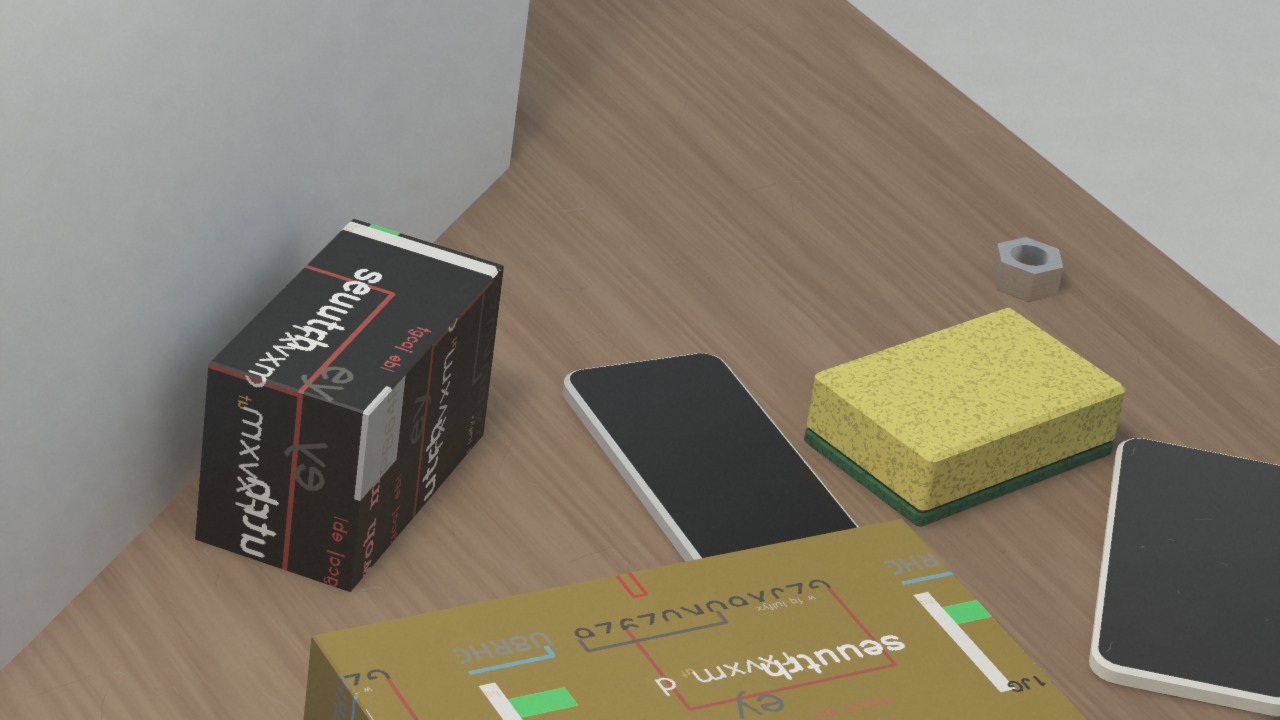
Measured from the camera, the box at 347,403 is 1.30 meters away.
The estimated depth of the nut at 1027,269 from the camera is 1.56 meters.
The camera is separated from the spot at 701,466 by 1.42 meters.
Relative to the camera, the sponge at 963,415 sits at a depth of 1.42 meters.
